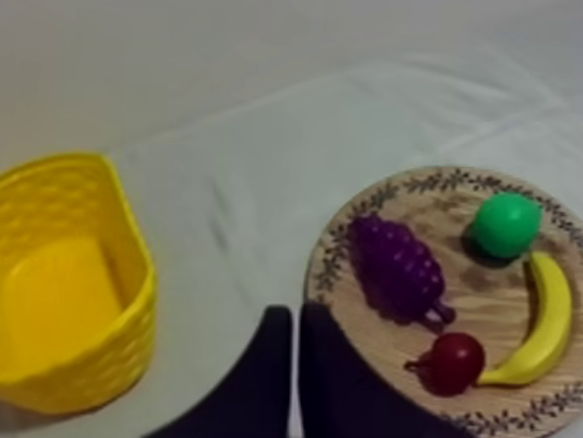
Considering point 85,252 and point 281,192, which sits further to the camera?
point 281,192

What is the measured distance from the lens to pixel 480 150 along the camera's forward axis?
2.131 feet

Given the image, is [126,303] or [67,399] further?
[126,303]

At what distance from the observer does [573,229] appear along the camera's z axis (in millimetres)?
548

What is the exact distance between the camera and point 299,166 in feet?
2.104

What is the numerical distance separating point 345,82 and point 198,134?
21.9 cm

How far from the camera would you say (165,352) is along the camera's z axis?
1.615 ft

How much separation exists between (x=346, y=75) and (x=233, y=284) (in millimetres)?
368

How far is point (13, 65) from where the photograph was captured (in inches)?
21.23

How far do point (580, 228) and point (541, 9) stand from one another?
0.523m

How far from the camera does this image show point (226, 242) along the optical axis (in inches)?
22.57

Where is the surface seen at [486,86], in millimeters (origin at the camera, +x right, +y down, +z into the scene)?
(280, -189, 734)

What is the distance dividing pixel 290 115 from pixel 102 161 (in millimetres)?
280

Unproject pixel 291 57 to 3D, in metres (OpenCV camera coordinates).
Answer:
(0.000, -0.217, 0.711)

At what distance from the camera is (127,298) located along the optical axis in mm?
510

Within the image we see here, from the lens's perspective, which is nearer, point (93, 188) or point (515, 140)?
point (93, 188)

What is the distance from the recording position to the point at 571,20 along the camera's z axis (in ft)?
2.852
